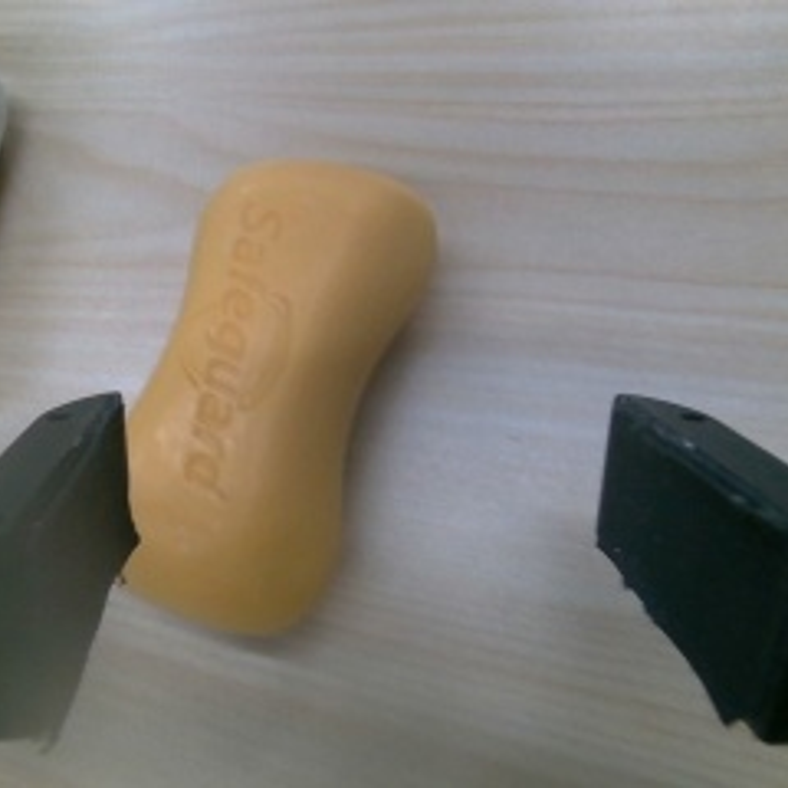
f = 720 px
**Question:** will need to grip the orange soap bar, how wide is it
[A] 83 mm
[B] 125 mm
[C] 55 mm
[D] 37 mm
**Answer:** D

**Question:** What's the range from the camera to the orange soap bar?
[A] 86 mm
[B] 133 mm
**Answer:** B

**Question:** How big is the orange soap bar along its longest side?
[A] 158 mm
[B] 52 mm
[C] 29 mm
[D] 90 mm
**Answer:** D

